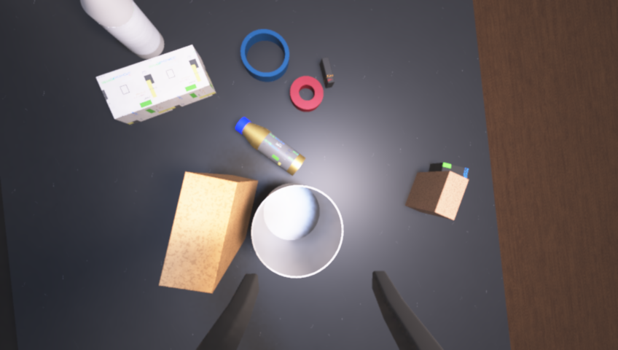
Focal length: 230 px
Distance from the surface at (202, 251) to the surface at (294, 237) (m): 0.246
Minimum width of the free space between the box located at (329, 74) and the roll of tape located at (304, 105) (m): 0.012
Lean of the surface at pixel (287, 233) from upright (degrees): 90
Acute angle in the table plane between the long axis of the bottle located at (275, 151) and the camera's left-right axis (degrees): 36
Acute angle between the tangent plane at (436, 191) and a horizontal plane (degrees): 90
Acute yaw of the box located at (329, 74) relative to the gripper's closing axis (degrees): 77
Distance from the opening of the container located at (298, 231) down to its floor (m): 0.172
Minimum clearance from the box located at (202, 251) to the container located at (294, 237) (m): 0.021
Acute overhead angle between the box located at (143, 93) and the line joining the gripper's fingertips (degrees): 22
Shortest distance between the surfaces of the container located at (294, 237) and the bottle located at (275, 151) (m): 0.014
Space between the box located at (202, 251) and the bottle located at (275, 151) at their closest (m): 0.047
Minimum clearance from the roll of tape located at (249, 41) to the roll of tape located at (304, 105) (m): 0.029
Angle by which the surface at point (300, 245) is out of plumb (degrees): 0
